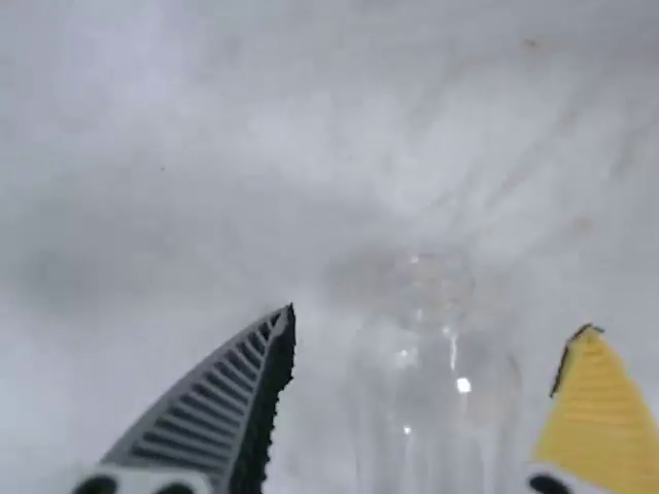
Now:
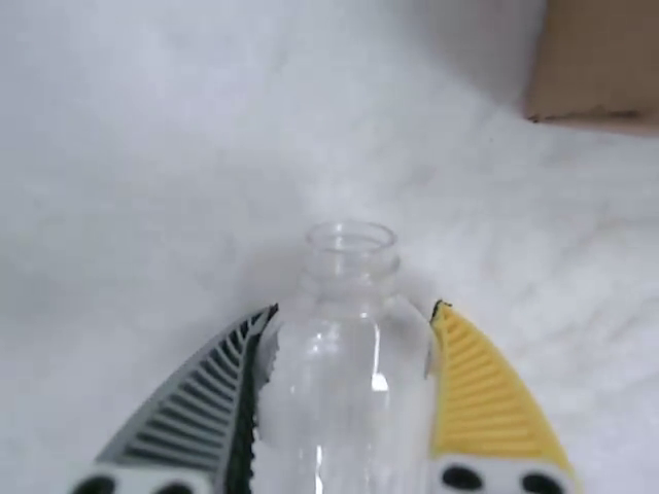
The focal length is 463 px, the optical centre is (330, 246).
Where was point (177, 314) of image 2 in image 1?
[40, 241]
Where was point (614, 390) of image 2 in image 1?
[509, 252]
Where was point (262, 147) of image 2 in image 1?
[68, 46]
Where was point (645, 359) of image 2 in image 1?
[537, 215]
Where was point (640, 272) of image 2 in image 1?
[516, 118]
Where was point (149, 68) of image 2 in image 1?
out of view
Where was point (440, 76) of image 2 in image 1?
out of view
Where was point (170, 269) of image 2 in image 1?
[18, 196]
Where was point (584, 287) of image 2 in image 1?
[454, 146]
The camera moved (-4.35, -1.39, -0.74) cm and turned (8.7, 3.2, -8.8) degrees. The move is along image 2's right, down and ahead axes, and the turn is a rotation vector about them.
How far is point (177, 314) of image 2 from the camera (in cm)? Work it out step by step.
Same point in image 1: (40, 241)
Lens distortion: small
Corrected for the turn = (40, 241) rotated by (-8.7, -3.2, 8.8) degrees = (1, 264)
Parallax in x = 1 − 177 = -176 px
Pixels from centre = 1 − 330 = -329 px
Depth = (focal length × move right − pixels from centre × move ahead) ÷ parallax = (463 × (-4.35) − (-329) × (-0.74)) ÷ (-176) = (-2014.05 − 243.46) ÷ (-176) = -2257.51 ÷ (-176) = 12.8 cm
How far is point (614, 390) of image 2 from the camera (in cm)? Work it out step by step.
Same point in image 1: (509, 252)
Lens distortion: small
Corrected for the turn = (509, 252) rotated by (-8.7, -3.2, 8.8) degrees = (474, 347)
Parallax in x = 474 − 614 = -140 px
Pixels from centre = 474 − 330 = 144 px
Depth = (focal length × move right − pixels from centre × move ahead) ÷ parallax = (463 × (-4.35) − 144 × (-0.74)) ÷ (-140) = (-2014.05 − (-106.56)) ÷ (-140) = -1907.49 ÷ (-140) = 13.6 cm
